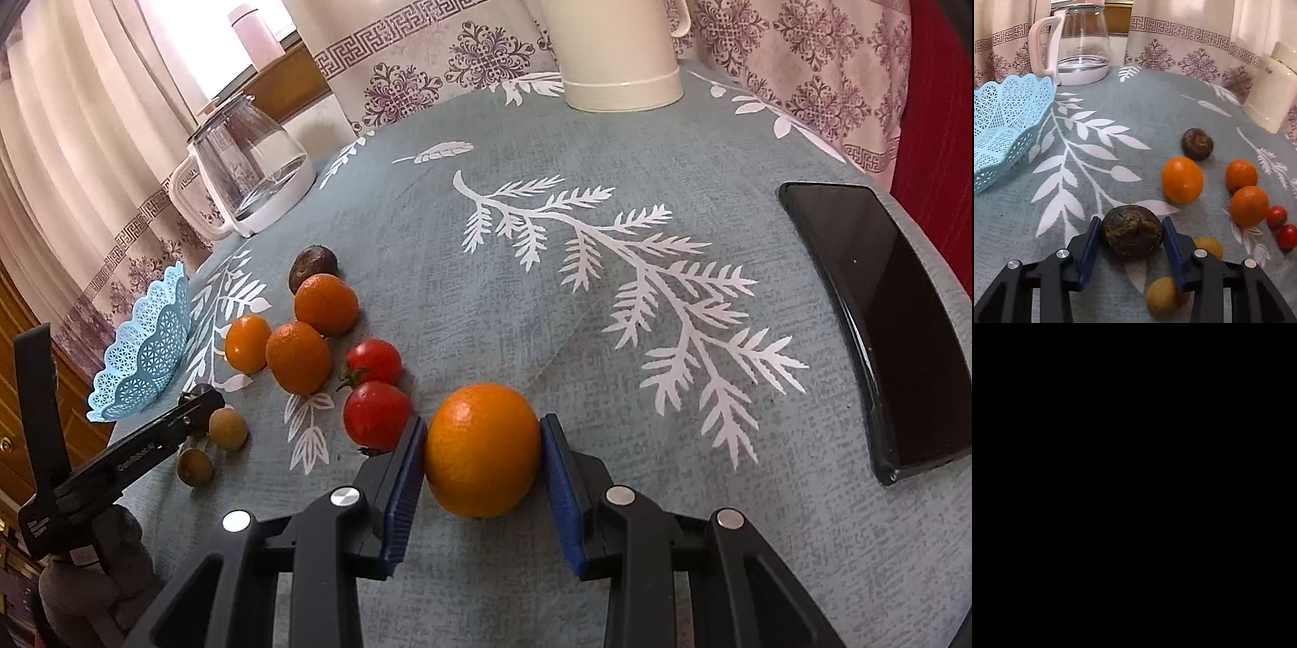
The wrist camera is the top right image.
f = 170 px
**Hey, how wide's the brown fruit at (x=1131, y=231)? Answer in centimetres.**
approximately 3.7 centimetres

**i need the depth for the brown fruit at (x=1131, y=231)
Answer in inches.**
approximately 4.1 inches

